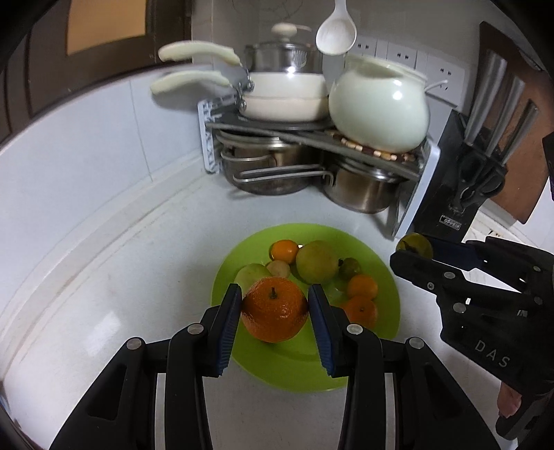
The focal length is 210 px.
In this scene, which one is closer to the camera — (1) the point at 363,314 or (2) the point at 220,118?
(1) the point at 363,314

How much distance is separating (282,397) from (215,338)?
0.148m

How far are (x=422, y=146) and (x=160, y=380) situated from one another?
1.484 feet

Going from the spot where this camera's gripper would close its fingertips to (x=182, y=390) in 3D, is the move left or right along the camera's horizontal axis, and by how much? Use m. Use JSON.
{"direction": "left", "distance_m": 0.027}

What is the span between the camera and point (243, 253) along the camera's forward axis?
0.876 feet

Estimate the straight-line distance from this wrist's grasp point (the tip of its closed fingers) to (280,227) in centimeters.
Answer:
17.4

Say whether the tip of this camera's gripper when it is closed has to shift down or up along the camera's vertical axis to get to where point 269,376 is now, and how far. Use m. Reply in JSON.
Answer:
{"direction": "down", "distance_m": 0.093}

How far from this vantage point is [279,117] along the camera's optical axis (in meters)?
0.300

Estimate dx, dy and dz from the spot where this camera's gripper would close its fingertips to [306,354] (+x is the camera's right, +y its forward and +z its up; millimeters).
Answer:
(32, 57, -86)

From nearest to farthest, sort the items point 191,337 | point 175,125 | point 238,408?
point 191,337
point 238,408
point 175,125

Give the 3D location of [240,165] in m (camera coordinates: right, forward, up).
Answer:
(-0.058, 0.343, 0.116)

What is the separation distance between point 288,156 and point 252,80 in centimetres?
14.5

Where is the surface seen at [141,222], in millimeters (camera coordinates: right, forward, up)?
(-239, 330, 22)

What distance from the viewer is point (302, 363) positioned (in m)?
0.177

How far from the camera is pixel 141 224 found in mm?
326

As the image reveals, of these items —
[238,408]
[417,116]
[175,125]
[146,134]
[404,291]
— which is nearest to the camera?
[238,408]

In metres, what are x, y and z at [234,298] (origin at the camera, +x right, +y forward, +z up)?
(-0.020, 0.103, -0.032)

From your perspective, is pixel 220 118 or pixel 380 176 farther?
pixel 220 118

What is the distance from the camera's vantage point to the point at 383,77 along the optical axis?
0.176m

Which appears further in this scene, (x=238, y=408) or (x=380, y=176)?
(x=380, y=176)

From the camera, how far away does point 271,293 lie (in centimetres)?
11.1

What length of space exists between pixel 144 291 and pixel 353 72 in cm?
39.3

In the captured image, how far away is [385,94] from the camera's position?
18.6 centimetres

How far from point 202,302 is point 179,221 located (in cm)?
16.2

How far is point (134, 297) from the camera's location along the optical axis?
227 mm

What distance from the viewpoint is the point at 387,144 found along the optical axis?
232 mm

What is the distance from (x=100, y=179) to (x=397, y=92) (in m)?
0.435
